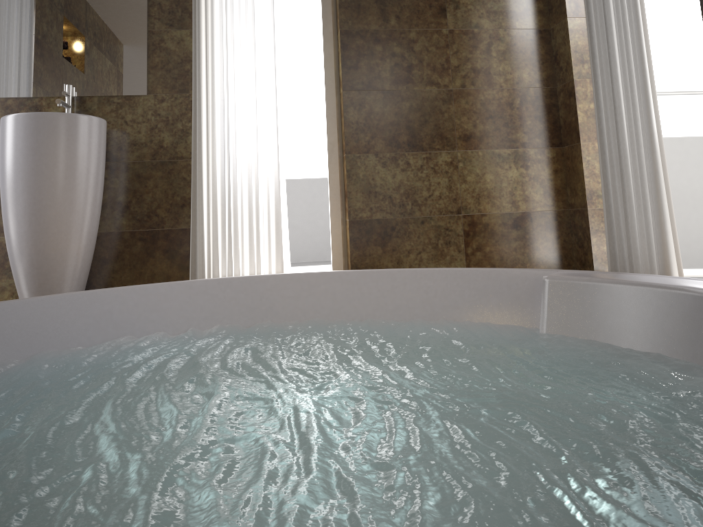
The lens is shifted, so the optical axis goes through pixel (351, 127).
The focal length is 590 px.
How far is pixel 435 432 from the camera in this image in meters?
0.80

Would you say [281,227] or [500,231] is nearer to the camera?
[281,227]

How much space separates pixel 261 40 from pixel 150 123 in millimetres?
745

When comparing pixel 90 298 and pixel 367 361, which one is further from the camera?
pixel 90 298

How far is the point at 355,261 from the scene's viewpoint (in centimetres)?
318

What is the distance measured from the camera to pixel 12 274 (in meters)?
2.94

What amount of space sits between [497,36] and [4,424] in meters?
3.10

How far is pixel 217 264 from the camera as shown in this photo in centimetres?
302

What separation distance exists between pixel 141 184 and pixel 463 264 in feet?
5.82

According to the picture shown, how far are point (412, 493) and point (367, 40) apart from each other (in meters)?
2.90

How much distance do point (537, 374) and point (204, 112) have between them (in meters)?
2.44

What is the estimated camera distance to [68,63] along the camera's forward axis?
313cm

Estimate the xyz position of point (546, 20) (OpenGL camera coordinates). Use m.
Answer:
(1.16, 0.64, -3.55)

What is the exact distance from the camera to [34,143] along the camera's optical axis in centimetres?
263

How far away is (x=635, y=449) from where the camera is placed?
0.71 m

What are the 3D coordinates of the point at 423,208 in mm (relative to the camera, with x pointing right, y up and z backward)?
(399, -447, -3269)

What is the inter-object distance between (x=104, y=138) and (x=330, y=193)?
3.97ft

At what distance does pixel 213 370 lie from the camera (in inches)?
46.6

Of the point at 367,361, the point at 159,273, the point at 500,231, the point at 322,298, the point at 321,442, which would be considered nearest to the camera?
the point at 321,442

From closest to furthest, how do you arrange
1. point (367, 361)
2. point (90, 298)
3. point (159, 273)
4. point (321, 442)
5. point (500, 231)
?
point (321, 442), point (367, 361), point (90, 298), point (159, 273), point (500, 231)

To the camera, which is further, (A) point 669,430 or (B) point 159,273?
(B) point 159,273

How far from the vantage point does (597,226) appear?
10.4 feet

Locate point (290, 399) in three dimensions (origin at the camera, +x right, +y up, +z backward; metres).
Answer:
(-0.10, -0.44, -0.95)
